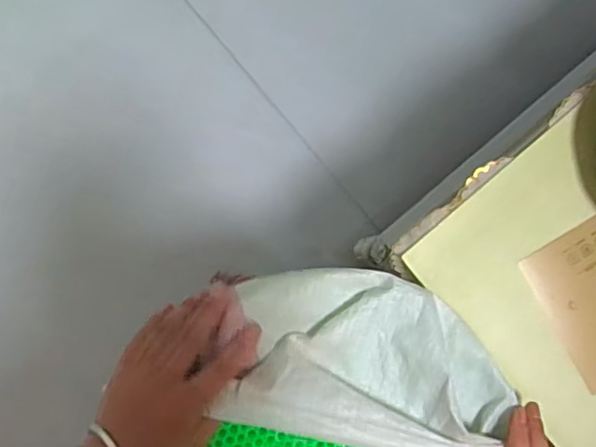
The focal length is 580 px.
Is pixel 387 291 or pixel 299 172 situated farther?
pixel 299 172

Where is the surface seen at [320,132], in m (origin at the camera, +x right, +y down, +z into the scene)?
(0.043, -0.169, 1.067)

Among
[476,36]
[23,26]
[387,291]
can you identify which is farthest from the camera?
[23,26]

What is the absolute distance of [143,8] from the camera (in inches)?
42.15

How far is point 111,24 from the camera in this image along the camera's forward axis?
1.072 meters

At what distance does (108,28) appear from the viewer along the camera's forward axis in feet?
3.519

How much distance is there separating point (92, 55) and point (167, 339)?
79.3 cm

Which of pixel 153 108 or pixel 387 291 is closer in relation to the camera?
pixel 387 291

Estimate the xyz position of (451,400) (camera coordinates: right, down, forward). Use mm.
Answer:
(120, 138, 446)

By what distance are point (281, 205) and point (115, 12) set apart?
462 millimetres

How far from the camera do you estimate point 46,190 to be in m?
1.078

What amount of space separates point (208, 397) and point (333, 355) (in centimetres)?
10.2

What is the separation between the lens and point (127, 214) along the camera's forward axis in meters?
1.078

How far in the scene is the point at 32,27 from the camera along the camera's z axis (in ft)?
3.487

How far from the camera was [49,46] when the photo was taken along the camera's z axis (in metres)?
1.069

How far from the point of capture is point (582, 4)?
3.019ft

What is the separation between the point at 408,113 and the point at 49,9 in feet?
2.194

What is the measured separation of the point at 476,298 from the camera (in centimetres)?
54.9

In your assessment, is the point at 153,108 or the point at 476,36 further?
the point at 153,108

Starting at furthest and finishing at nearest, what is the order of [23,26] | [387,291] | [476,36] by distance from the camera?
[23,26]
[476,36]
[387,291]

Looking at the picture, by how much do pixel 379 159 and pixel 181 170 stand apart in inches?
14.39

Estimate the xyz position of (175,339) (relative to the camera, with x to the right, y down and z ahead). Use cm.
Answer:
(-9.1, 8.8, 44.5)

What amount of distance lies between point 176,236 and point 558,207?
732 millimetres
